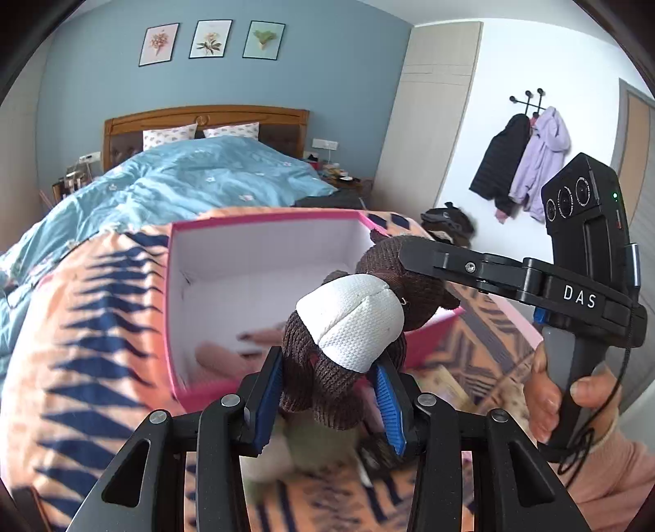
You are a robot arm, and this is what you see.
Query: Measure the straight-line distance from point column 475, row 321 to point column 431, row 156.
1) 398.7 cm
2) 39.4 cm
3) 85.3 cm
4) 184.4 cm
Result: 4
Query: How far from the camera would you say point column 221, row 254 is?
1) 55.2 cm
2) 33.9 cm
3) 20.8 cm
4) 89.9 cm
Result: 2
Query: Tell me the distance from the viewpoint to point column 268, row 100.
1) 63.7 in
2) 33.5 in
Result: 1
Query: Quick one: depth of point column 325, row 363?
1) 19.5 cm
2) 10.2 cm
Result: 2
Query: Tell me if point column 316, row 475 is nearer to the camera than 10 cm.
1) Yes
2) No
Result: 2
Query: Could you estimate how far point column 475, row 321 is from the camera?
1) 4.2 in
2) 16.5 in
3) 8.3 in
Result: 2
